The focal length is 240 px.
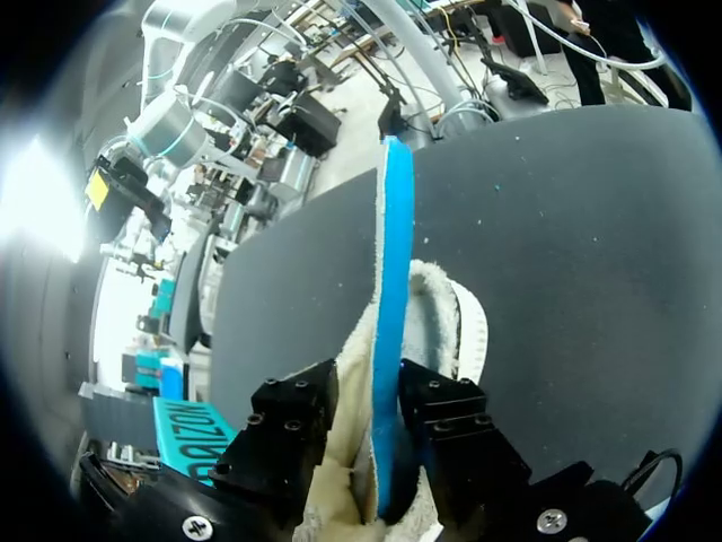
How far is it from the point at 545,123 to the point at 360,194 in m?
0.227

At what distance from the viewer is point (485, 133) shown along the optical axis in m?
0.187

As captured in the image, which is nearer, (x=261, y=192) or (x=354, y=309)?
(x=354, y=309)

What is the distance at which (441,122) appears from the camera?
729 millimetres

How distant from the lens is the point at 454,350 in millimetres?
113

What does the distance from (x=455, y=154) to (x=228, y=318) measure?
502 millimetres

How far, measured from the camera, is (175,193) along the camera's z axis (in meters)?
2.378

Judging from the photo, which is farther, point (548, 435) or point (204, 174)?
point (204, 174)

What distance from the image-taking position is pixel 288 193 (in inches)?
70.44

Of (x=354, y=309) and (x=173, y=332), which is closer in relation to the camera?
(x=354, y=309)

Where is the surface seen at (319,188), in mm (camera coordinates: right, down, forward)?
(-426, -751, 1827)

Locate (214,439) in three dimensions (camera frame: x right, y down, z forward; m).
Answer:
(-0.261, 0.267, 0.264)

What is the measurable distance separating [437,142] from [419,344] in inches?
8.49

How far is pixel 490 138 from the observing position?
183 millimetres

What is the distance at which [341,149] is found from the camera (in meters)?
1.838

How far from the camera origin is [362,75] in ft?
7.752

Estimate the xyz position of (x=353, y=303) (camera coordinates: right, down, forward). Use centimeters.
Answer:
(-1.8, 2.3, 23.1)

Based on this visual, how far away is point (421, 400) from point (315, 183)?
2.096 m

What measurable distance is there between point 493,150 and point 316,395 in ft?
0.766

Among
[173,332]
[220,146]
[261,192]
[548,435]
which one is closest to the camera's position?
[548,435]

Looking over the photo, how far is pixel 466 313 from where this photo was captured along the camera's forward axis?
125mm

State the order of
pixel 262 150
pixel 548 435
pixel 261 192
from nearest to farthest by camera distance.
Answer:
pixel 548 435 → pixel 261 192 → pixel 262 150

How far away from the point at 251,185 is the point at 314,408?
2.456m
